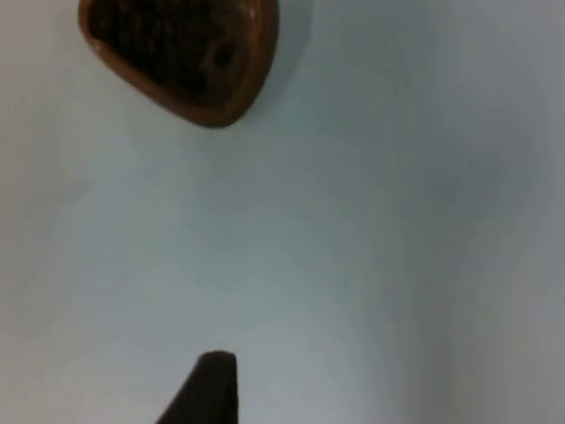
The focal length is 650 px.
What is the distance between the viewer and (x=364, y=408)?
0.321 m

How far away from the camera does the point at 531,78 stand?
0.317 metres

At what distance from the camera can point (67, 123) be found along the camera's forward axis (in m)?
0.330

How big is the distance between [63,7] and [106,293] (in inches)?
5.82

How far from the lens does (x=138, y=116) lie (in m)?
0.328

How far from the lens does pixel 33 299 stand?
330 mm

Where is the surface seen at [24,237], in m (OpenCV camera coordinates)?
(-0.132, 0.013, 0.331)

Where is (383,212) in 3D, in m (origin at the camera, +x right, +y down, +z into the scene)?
(0.050, 0.000, 0.321)

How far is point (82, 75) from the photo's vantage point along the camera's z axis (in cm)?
33.0

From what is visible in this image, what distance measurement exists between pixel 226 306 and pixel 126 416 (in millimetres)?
76

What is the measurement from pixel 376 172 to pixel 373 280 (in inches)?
2.09

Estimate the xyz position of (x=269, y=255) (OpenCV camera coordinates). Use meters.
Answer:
(-0.007, 0.022, 0.324)

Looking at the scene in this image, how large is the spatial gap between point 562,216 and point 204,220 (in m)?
0.173

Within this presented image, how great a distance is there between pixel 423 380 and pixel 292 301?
7.4 centimetres

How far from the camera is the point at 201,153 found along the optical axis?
12.85 inches

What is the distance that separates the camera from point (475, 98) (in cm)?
31.9

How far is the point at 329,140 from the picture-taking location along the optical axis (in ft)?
1.059

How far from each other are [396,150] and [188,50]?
11.3 centimetres
